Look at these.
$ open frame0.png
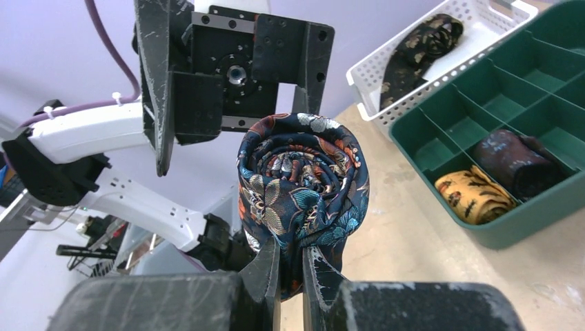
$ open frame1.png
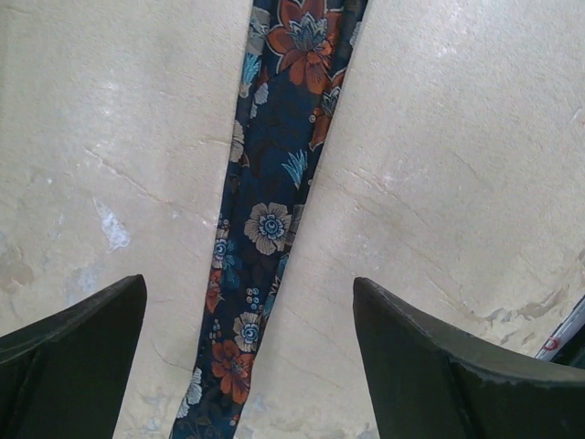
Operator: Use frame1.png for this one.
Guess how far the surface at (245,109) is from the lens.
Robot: about 17.2 cm
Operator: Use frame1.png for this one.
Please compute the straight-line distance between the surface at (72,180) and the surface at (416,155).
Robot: about 16.8 cm
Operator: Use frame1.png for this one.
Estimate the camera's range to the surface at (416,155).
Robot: about 19.0 cm
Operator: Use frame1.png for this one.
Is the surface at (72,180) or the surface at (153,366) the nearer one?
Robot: the surface at (72,180)
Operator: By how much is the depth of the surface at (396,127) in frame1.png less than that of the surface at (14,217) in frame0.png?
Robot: 86.4 cm
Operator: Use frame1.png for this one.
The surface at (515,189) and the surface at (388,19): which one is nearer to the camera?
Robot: the surface at (388,19)
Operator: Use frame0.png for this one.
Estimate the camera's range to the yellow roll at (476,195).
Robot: about 32.8 cm
